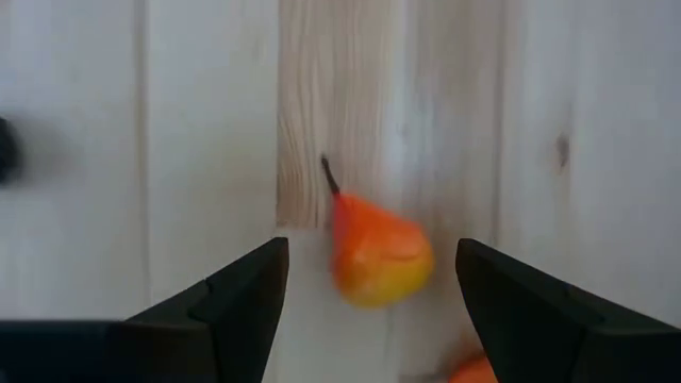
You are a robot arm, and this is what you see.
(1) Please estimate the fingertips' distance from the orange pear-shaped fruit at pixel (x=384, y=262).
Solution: About 0.4 in.
